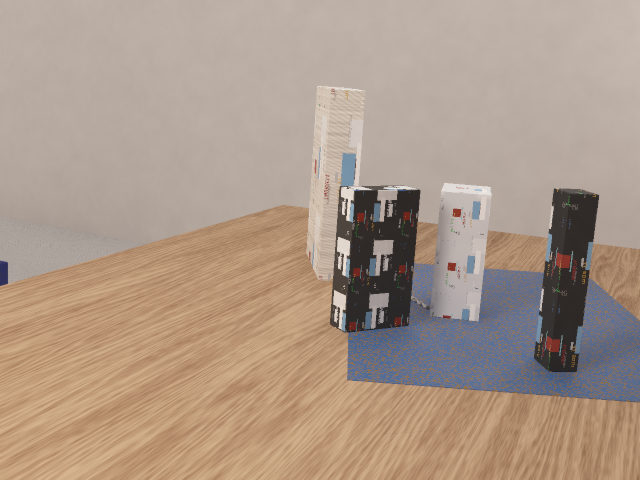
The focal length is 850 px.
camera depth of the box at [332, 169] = 1.28 m
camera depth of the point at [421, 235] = 1.76 m
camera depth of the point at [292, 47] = 4.88 m
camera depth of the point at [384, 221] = 1.05 m
